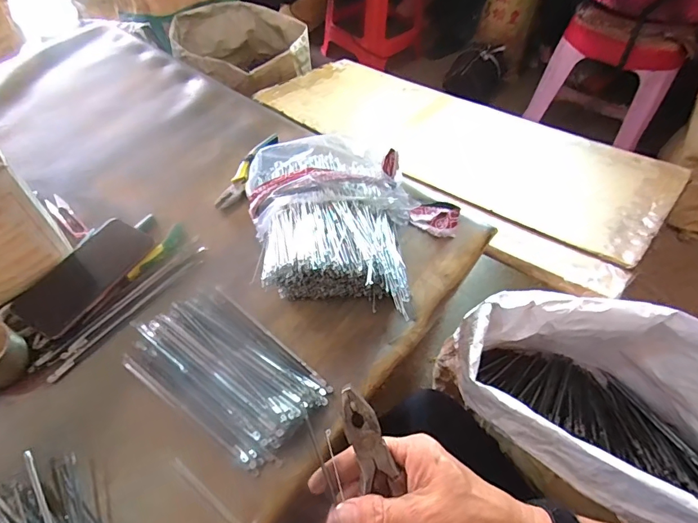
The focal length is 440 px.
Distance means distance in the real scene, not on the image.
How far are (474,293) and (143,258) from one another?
1034mm

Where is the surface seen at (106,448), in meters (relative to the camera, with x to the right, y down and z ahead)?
(-0.234, 0.181, 0.422)

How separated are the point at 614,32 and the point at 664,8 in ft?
0.431

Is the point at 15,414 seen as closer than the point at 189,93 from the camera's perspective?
Yes

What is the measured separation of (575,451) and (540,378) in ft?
0.977

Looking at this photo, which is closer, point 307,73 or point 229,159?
point 229,159

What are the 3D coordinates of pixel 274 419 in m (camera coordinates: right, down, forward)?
(-0.068, 0.145, 0.399)

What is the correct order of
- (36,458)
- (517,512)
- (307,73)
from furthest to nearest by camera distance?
(307,73), (36,458), (517,512)

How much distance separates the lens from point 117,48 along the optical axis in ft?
2.658

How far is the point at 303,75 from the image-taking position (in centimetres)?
122.8

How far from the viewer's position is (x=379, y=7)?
171.6cm

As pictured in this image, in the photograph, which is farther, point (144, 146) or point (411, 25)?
point (411, 25)

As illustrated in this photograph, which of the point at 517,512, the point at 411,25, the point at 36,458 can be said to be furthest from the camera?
the point at 411,25

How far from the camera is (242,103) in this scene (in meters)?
0.751

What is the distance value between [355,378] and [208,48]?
3.960 ft

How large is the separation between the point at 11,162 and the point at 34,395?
15.54 inches

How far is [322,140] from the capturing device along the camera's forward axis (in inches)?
21.35

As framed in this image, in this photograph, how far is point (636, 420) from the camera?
2.288ft

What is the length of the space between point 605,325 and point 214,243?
526mm

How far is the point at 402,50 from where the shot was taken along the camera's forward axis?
6.612 ft

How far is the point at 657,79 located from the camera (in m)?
1.277

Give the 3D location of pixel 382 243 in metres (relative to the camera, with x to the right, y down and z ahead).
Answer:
(0.038, -0.021, 0.495)

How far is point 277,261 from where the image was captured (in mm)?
475
